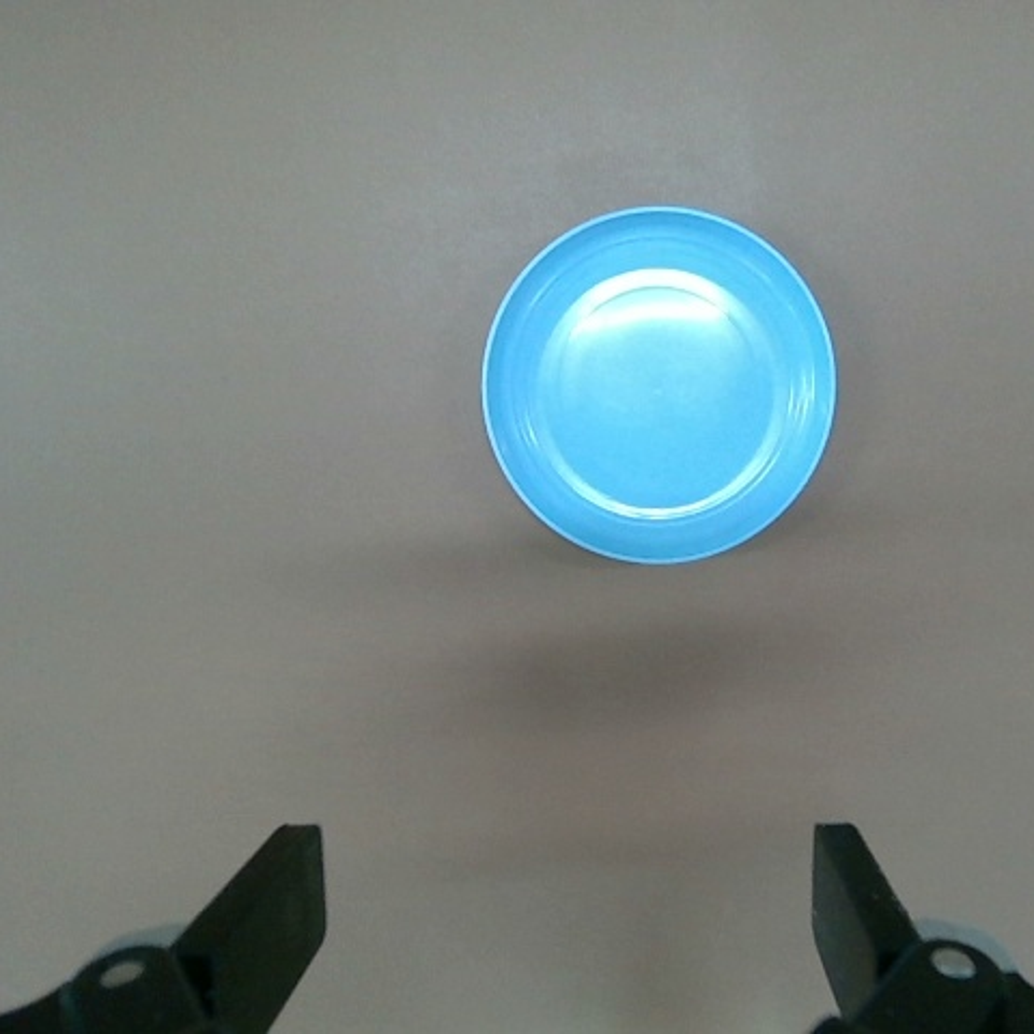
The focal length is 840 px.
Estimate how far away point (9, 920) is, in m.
0.556
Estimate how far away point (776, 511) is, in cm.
47.9
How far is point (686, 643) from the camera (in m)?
0.521
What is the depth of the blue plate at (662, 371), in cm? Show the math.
True size ≈ 19.7 cm
Edge pixels: (659, 207), (659, 563)
Size in pixels = 563 - 207 = 356 px
Depth = focal length * true size / size in pixels = 840 * 19.7 / 356 = 46.5 cm
